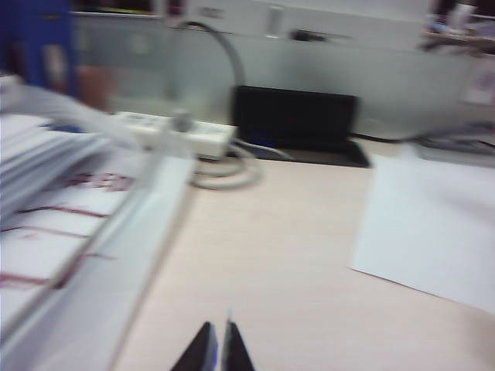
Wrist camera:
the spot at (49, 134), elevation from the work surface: 0.082 meters
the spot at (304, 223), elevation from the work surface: 0.000 meters
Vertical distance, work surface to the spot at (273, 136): 0.000 meters
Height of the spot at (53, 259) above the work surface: 0.030 meters
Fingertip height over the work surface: 0.155 meters
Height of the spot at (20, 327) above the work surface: 0.024 meters
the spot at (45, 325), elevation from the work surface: 0.021 meters
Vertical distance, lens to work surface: 0.235 meters
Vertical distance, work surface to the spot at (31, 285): 0.029 meters
